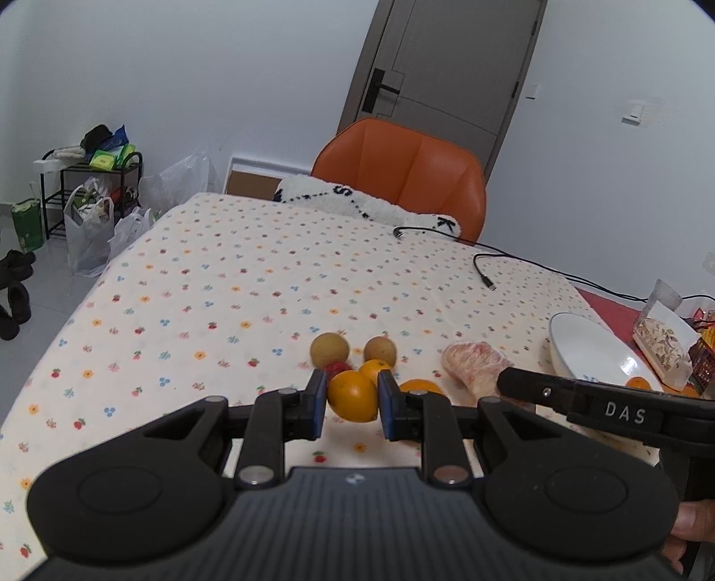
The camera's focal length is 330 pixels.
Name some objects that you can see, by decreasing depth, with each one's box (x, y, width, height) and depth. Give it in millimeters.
white plastic bag: [139, 152, 72, 64]; 1260 mm
white plastic bag: [63, 186, 51, 92]; 1131 mm
white plastic bag: [109, 207, 44, 54]; 1118 mm
orange leather chair: [311, 118, 175, 123]; 868 mm
white fluffy blanket: [273, 175, 188, 61]; 776 mm
white bowl: [549, 312, 114, 80]; 336 mm
brown round fruit: [363, 336, 34, 31]; 233 mm
brown round fruit: [310, 333, 39, 36]; 219 mm
red round fruit: [323, 362, 30, 21]; 207 mm

